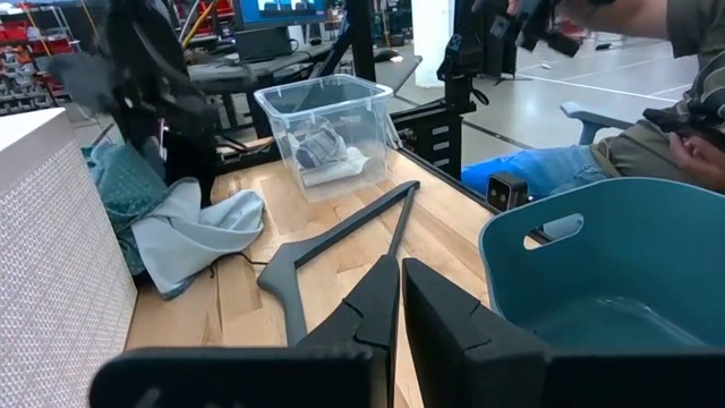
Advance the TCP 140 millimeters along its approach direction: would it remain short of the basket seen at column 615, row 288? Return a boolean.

True

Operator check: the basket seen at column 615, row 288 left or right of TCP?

Right.

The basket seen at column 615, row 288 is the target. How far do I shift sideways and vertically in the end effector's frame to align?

232 millimeters right and 139 millimeters down.

